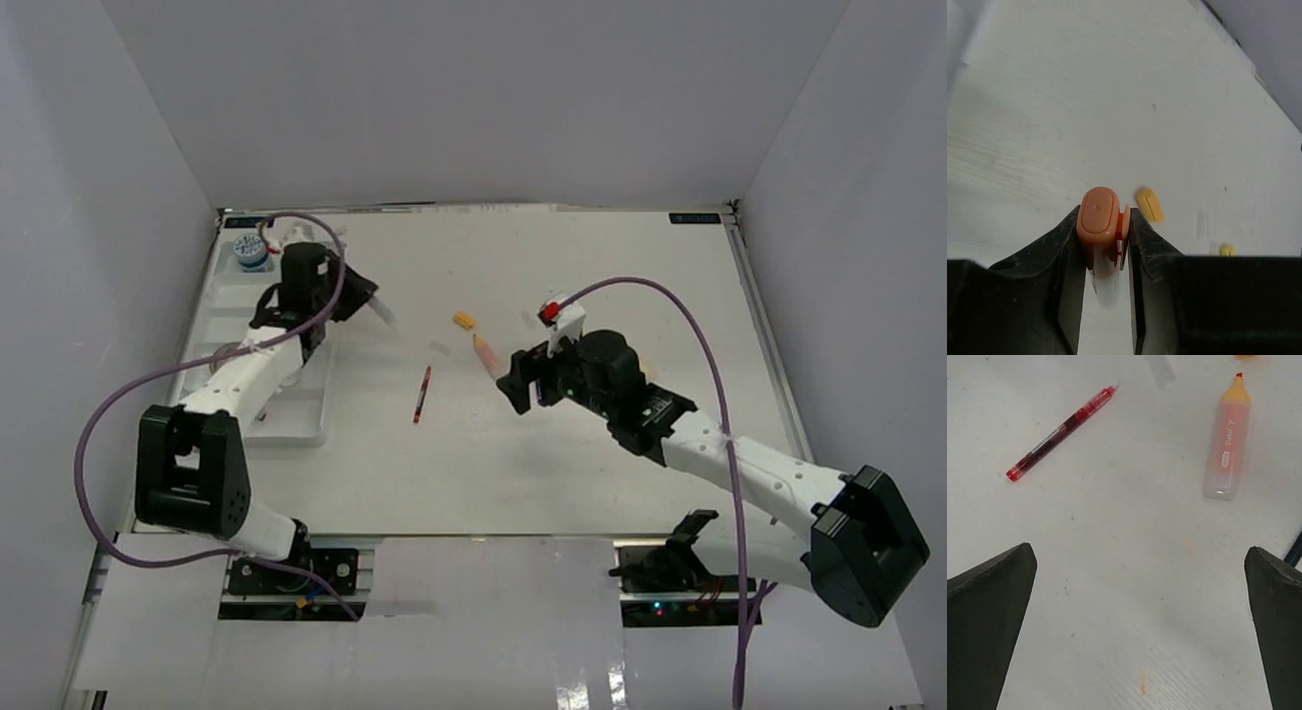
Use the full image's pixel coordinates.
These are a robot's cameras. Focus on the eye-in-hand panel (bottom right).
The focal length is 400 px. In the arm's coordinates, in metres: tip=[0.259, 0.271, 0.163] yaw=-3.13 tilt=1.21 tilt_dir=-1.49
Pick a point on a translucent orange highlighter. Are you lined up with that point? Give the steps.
Translucent orange highlighter: at (1227, 441)
Going straight down, the gripper lands at: (1185, 597)
Gap right in the image ≈ 0.036 m
Gap up in the image ≈ 0.112 m
Image right, in the arm's axes = (cos(yaw), sin(yaw)) = (cos(-3.13), sin(-3.13)) = (-1.000, -0.012)
Image up, in the arm's axes = (-sin(yaw), cos(yaw)) = (0.012, -1.000)
Move = gap right * image right + gap up * image up = 0.036 * (-1.000, -0.012) + 0.112 * (0.012, -1.000) = (-0.035, -0.112) m
New position = tip + move = (0.259, 0.271) + (-0.035, -0.112) = (0.224, 0.159) m
Length of the move = sqrt((-0.035)^2 + (-0.112)^2) = 0.117 m
Lined up (within 0.02 m)? 0.117 >= 0.02, so no
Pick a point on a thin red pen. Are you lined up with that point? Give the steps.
Thin red pen: at (1062, 435)
Going straight down, the gripper lands at: (1185, 597)
Gap right in the image ≈ -0.098 m
Gap up in the image ≈ 0.134 m
Image right, in the arm's axes = (cos(yaw), sin(yaw)) = (cos(-3.13), sin(-3.13)) = (-1.000, -0.012)
Image up, in the arm's axes = (-sin(yaw), cos(yaw)) = (0.012, -1.000)
Move = gap right * image right + gap up * image up = -0.098 * (-1.000, -0.012) + 0.134 * (0.012, -1.000) = (0.100, -0.133) m
New position = tip + move = (0.259, 0.271) + (0.100, -0.133) = (0.359, 0.138) m
Length of the move = sqrt(0.100^2 + (-0.133)^2) = 0.166 m
Lined up (within 0.02 m)? 0.166 >= 0.02, so no
